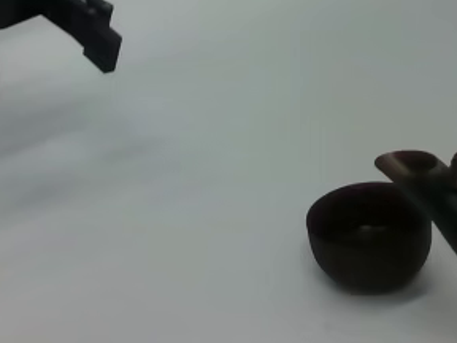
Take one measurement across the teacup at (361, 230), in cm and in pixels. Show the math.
Actual size ≈ 5.4 cm
Edges: (326, 193), (410, 282)
Size in pixels = √((410 - 326)² + (282 - 193)²) = 122 px
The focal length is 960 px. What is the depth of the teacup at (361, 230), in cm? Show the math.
Depth = focal length × actual size / size in pixels = 960 × 5.4 / 122 = 42.5 cm
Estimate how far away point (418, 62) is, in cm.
59.6
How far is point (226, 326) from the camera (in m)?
0.387
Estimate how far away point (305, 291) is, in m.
0.400
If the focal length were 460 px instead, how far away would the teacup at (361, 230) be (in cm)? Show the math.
Depth = focal length × actual size / size in pixels = 460 × 5.4 / 122 = 20.4 cm
